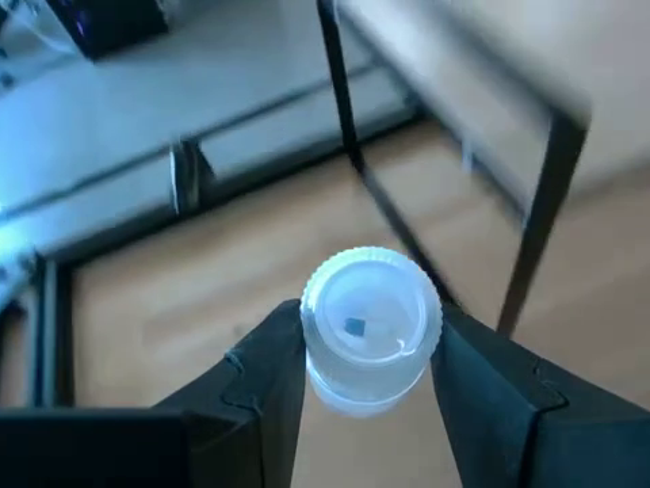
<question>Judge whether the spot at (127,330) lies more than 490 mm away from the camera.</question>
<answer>No.</answer>
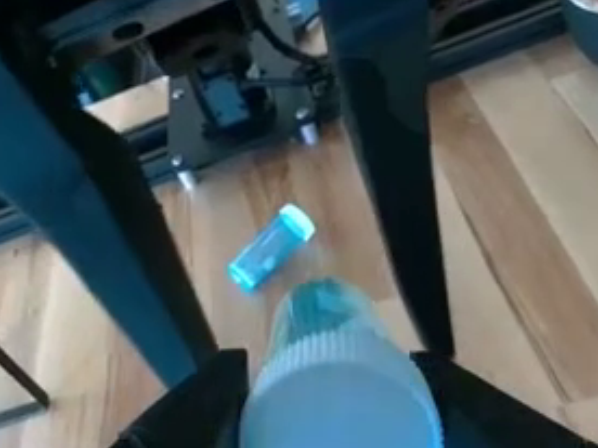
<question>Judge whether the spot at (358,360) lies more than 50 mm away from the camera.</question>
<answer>Yes.</answer>
